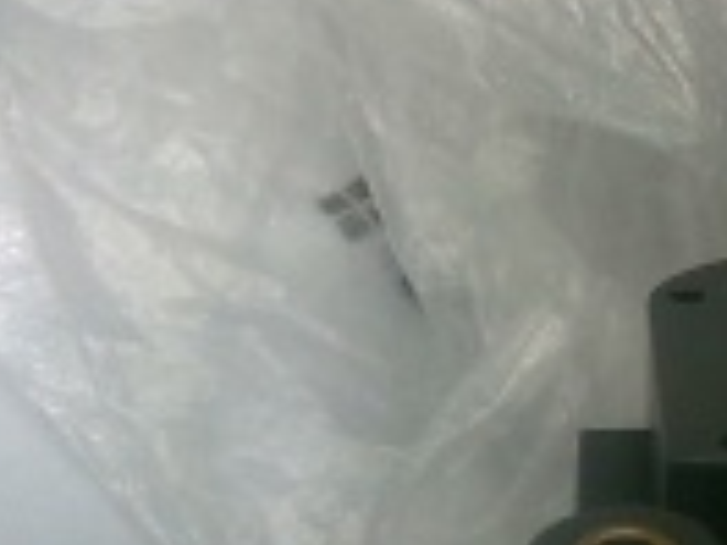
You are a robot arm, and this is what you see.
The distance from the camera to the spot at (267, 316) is 119 millimetres.
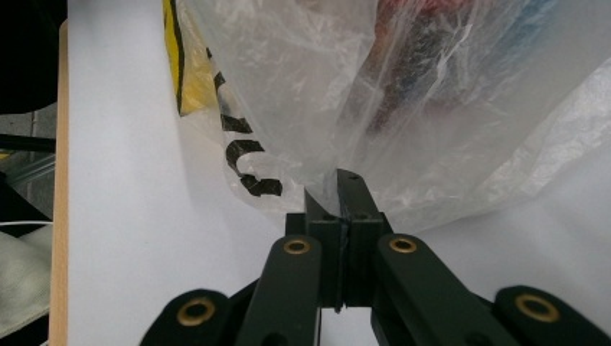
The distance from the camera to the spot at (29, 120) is 1326 millimetres.
